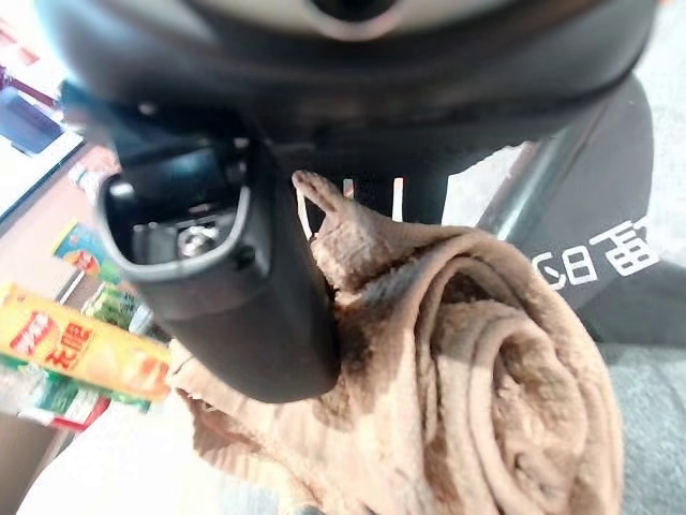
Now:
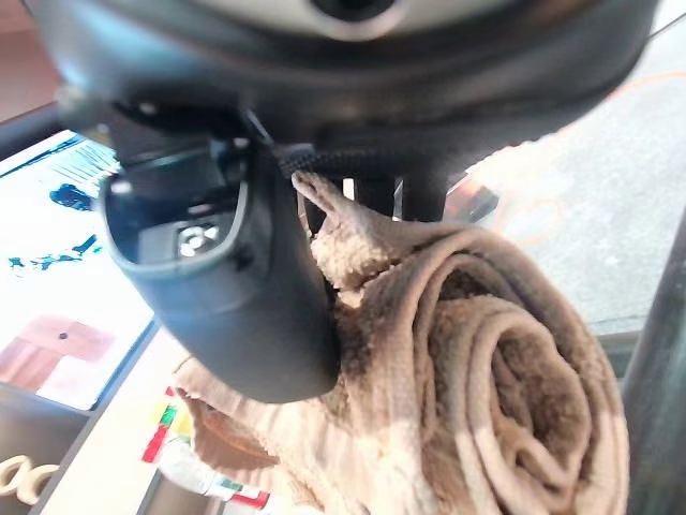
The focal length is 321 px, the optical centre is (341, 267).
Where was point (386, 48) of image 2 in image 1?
on the gripper
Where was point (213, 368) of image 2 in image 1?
on the gripper
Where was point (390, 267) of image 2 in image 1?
moved
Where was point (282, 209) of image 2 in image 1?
on the gripper
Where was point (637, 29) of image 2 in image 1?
on the gripper
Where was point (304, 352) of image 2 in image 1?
on the gripper
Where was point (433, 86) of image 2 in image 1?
on the gripper
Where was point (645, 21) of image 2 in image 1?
on the gripper
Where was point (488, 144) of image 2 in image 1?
on the gripper
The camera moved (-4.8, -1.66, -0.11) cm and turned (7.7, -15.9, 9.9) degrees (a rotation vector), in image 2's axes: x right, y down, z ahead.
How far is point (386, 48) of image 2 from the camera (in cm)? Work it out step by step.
Same point in image 1: it moves with the camera, so can't triangulate
Depth by eye ≈ 4.4 cm
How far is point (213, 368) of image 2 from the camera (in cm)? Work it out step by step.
Same point in image 1: it moves with the camera, so can't triangulate
Depth by eye ≈ 6.5 cm
